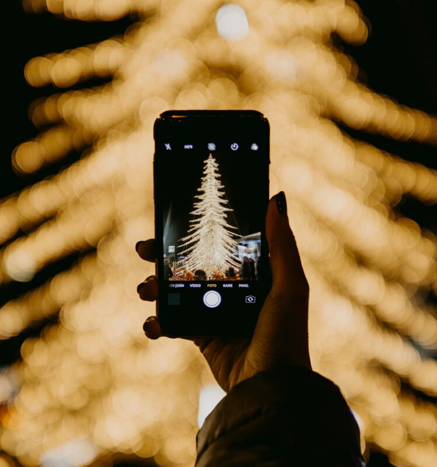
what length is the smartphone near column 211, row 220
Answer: 5.6 in
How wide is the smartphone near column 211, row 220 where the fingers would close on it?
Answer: 2.7 in
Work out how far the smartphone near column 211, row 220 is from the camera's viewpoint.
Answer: 13.3 in
